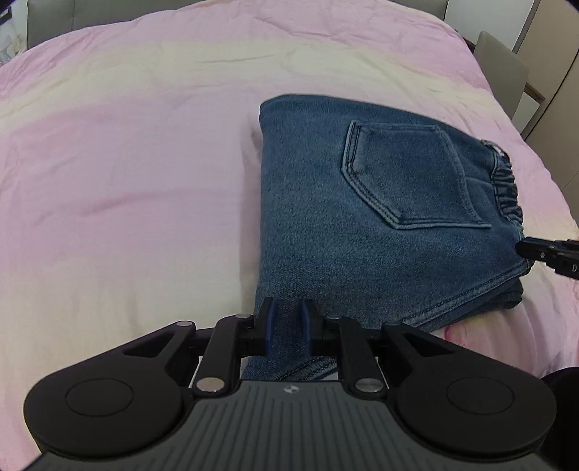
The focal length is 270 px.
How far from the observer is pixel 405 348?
0.258 feet

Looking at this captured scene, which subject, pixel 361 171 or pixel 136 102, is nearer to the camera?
pixel 361 171

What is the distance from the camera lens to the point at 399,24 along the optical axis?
1.973 ft

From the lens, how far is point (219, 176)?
0.265 meters

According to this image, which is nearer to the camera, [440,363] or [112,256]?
[440,363]

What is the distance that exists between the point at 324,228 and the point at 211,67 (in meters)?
0.369

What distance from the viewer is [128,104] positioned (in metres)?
0.305

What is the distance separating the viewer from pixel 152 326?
18.2 centimetres

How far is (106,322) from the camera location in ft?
0.572

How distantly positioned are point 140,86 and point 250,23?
1.224 ft

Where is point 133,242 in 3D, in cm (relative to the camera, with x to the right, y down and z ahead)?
(-14.0, 0.2, 21.4)

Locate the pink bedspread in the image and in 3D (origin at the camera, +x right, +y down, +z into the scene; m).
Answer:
(127, 181), at (-0.172, -0.063, 0.244)

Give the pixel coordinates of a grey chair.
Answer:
(503,69)

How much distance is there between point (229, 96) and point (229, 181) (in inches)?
6.50

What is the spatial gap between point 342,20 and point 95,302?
817 millimetres

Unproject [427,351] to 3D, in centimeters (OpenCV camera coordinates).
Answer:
(4.8, 3.9, 8.0)

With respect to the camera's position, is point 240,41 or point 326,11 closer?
point 240,41

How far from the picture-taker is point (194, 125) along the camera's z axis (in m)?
0.298

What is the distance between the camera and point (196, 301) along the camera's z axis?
0.654 ft
